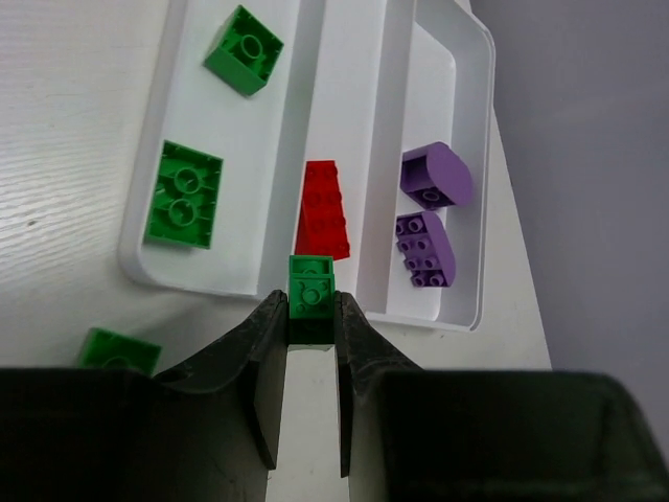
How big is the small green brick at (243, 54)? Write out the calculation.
Physical size ~ 3.8 cm
Edges: (225, 80), (265, 27)
Size in pixels = sqrt((265 - 225)**2 + (80 - 27)**2) = 66 px
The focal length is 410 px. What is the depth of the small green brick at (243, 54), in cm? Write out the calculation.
Distance from the camera = focal length * physical size / size in pixels = 410 * 3.8 / 66 = 23.6 cm
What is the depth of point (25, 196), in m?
0.177
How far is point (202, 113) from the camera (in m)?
0.228
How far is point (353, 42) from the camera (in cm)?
30.9
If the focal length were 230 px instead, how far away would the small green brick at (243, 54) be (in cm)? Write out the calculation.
Distance from the camera = focal length * physical size / size in pixels = 230 * 3.8 / 66 = 13.2 cm
